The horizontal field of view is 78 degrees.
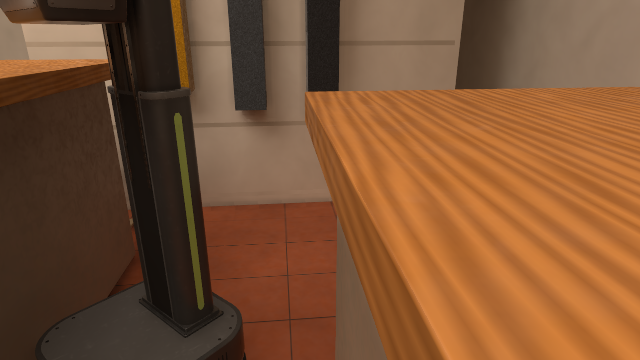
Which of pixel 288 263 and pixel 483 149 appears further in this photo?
pixel 288 263

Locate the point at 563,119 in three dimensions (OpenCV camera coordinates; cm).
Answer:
(25.6, -6.4, 41.9)

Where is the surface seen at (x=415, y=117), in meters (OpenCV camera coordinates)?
(0.103, -0.068, 0.432)

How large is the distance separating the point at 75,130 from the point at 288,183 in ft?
4.27

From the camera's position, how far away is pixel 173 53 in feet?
2.90

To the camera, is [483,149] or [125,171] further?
[125,171]

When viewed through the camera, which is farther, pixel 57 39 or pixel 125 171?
pixel 57 39

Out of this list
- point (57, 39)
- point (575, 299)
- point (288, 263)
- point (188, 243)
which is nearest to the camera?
point (575, 299)

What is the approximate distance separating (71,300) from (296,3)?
1738 mm

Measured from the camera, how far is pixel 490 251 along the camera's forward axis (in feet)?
0.53

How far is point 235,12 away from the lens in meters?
2.01

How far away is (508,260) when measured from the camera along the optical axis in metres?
0.15

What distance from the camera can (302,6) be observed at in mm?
2165

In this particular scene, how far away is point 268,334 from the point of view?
141.6cm

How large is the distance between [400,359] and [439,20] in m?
2.42

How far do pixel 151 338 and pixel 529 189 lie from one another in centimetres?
107.8

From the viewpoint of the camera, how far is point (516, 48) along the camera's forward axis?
2.53 meters

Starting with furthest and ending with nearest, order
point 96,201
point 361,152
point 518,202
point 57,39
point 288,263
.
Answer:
point 57,39
point 288,263
point 96,201
point 361,152
point 518,202

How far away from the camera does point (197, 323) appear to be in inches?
42.52

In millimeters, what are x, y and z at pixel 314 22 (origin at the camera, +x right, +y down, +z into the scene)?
(-29, -817, 2067)

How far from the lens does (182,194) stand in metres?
0.96

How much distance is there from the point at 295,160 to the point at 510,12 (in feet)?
5.54

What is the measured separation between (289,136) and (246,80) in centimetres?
43.4
